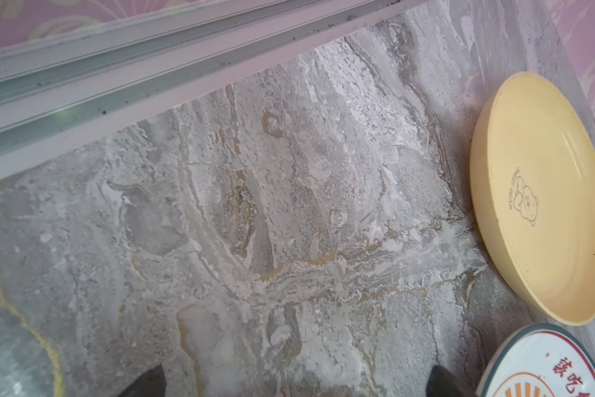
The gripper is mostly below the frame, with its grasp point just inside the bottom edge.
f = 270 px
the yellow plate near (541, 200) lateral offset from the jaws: 240 millimetres right
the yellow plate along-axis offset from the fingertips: 180 millimetres
